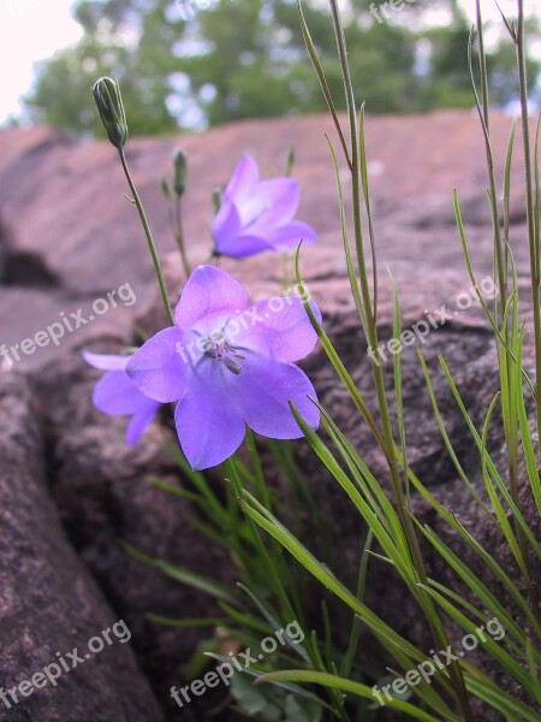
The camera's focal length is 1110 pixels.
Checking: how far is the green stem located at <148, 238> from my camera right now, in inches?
roughly 5.6 inches
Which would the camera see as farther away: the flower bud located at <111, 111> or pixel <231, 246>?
pixel <231, 246>
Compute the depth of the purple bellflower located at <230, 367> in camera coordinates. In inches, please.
roughly 6.0 inches
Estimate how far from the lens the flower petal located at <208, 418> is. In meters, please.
roughly 0.147 meters
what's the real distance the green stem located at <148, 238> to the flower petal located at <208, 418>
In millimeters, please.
roughly 25 millimeters
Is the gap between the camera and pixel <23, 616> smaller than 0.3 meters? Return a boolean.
true
